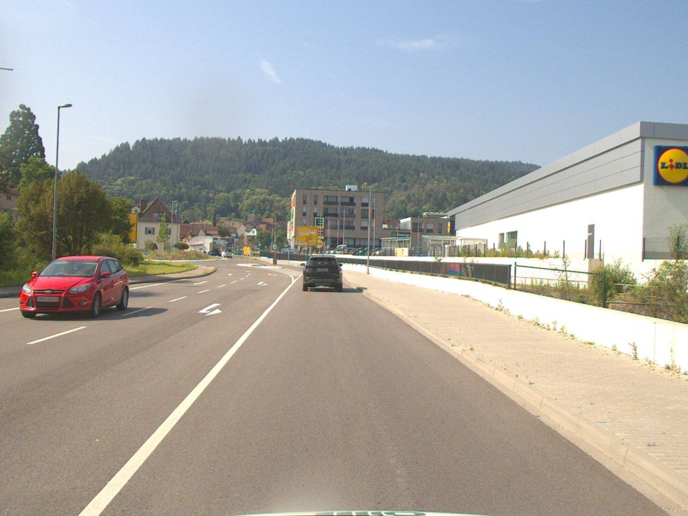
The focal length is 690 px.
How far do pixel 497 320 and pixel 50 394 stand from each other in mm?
12104

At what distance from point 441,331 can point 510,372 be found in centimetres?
594

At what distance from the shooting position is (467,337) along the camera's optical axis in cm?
1400

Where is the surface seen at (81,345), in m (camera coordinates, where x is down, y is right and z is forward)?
(1.46, -4.62, 12.12)

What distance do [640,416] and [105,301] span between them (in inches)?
565

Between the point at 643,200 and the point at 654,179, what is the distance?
1.11m

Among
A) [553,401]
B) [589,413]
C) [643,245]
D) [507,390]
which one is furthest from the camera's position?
[643,245]

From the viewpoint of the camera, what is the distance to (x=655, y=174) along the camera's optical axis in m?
36.3

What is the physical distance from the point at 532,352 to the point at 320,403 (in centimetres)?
496

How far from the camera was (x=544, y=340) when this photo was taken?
1320cm

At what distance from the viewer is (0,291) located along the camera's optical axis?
87.5 ft

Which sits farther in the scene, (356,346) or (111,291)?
(111,291)

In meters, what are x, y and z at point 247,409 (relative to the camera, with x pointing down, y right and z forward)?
(1.52, -1.02, 7.31)

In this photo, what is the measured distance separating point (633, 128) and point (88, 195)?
101 feet

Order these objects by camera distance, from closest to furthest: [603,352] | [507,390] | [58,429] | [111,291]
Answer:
[58,429]
[507,390]
[603,352]
[111,291]

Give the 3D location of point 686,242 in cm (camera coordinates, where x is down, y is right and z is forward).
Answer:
(-76, 1782, 3642)

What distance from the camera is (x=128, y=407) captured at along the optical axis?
7.15 metres

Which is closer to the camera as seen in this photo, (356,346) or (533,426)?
(533,426)

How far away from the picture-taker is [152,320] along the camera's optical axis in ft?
56.3

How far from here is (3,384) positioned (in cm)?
837

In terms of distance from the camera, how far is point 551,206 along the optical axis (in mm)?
52625

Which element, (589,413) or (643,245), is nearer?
(589,413)

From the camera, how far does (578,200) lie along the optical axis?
4683 cm
